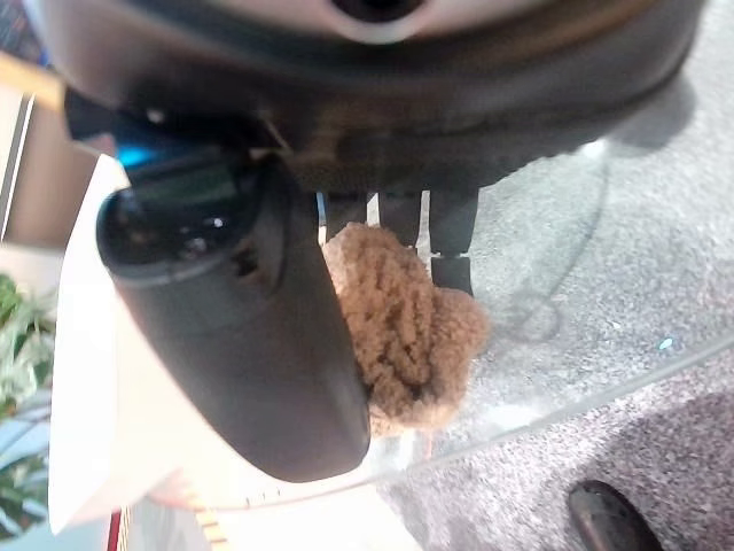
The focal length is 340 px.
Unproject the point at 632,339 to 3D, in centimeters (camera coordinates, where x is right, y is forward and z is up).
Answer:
(36.0, 46.4, -7.2)

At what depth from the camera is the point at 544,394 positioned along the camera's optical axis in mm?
520

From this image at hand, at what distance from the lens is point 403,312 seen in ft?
0.289

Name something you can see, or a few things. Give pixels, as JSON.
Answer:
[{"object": "bunched cloth", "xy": [401, 327]}]

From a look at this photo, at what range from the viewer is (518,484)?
536mm

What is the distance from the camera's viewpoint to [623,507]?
422 millimetres

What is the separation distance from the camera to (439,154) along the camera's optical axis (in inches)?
2.67

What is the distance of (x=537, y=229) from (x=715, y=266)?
21.5 cm

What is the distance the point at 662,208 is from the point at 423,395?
55.2 cm

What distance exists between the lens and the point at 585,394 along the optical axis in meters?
0.489

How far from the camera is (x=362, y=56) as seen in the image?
1.87 inches

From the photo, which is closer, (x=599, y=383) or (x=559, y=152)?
(x=559, y=152)

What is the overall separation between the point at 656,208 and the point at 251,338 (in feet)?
1.938

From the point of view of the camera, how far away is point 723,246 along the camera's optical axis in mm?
416

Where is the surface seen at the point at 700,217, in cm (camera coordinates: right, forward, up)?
(42.6, 43.5, 8.6)

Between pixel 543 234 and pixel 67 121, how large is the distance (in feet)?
1.957

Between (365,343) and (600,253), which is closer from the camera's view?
(365,343)

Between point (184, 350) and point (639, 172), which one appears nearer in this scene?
point (184, 350)
